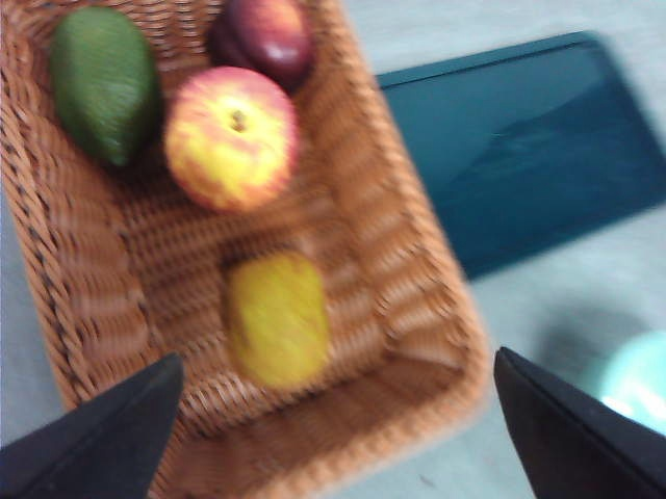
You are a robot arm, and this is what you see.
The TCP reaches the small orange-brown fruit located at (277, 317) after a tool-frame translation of 3 centimetres to the left, 4 centimetres down and 10 centimetres forward.
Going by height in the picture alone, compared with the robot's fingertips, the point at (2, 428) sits lower.
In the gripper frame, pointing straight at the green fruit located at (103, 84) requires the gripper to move up.
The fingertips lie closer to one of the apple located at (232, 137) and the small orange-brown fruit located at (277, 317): the small orange-brown fruit.
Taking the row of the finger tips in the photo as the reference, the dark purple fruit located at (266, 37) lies above it.
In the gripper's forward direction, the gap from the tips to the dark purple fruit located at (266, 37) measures 18 centimetres.
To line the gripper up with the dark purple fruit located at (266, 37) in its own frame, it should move 4 centimetres to the left and 9 centimetres up.
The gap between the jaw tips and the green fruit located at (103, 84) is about 20 centimetres.
